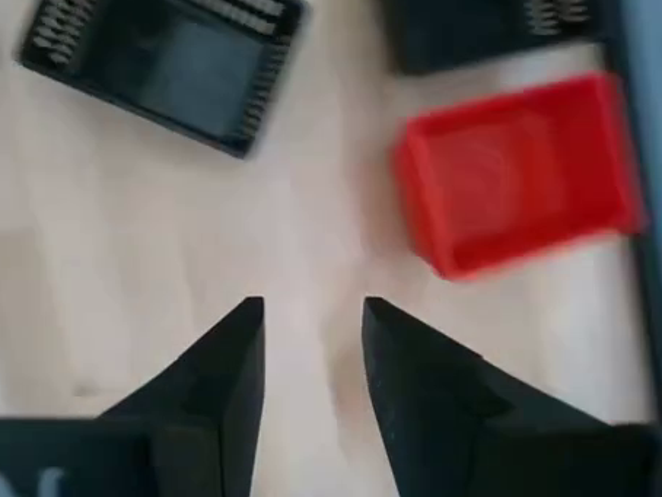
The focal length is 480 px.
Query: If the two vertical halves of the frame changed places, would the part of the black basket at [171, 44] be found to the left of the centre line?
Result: No
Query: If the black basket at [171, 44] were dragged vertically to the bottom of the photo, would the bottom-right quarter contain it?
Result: No
